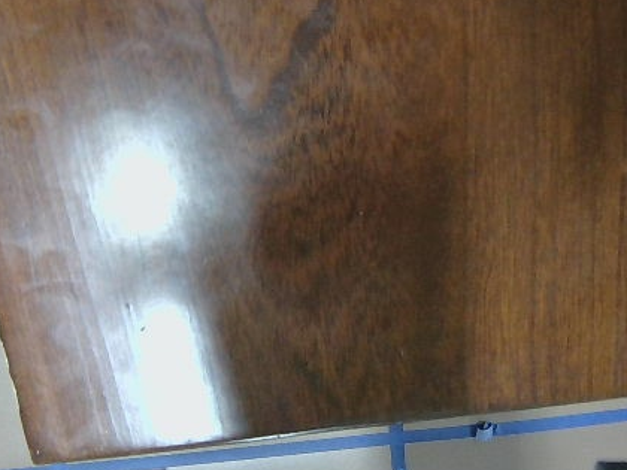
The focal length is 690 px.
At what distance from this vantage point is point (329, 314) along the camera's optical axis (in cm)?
24.4

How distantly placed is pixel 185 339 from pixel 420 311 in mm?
83

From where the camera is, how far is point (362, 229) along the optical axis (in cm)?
23.7

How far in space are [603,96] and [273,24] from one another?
110 mm

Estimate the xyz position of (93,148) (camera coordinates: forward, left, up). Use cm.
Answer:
(22.9, 7.2, 2.8)

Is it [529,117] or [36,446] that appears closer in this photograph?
[529,117]

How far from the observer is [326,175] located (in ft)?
0.76

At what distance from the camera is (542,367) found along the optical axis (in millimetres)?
250

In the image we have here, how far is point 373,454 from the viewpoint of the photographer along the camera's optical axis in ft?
1.62

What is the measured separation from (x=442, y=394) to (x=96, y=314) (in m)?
0.13

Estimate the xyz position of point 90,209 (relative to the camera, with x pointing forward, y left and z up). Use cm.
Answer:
(23.3, 7.5, 0.9)

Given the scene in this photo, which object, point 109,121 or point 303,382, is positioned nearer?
point 109,121

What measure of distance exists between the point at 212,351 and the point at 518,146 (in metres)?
0.13

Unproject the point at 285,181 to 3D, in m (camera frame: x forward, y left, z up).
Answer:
(0.232, 0.009, 0.018)

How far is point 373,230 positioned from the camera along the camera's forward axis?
0.777 feet

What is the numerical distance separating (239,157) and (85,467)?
35.6 cm

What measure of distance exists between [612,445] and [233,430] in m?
0.35

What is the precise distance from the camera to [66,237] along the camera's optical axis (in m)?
0.24

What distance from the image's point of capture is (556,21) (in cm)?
22.1

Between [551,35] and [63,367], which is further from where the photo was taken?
[63,367]

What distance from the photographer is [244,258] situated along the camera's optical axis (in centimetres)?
23.9
